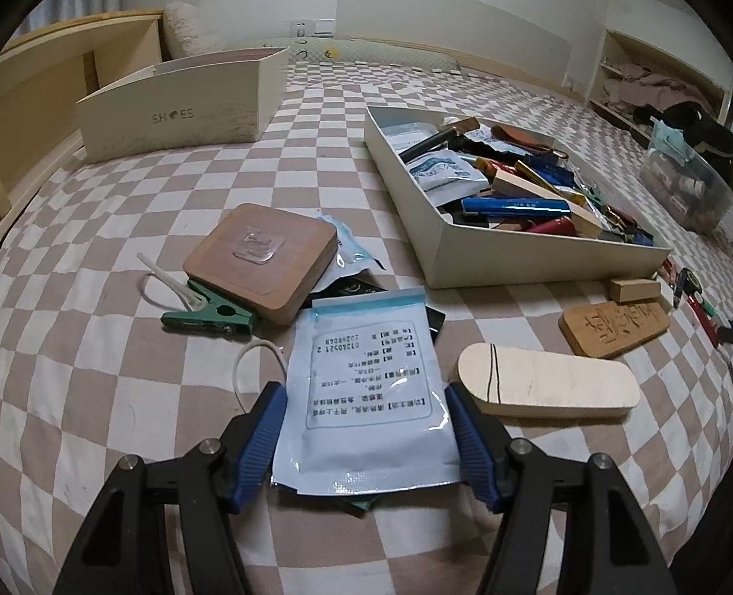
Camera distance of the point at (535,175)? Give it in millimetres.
About 219mm
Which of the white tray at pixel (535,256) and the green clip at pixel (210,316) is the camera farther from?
The white tray
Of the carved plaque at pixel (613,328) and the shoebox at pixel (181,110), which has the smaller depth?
The carved plaque
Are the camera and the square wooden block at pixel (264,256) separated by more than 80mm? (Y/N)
Y
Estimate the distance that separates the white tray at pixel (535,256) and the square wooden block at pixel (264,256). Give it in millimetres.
About 164mm
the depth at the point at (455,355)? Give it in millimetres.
About 148mm
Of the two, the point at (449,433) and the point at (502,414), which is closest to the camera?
The point at (449,433)
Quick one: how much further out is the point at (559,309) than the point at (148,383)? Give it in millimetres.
About 72mm
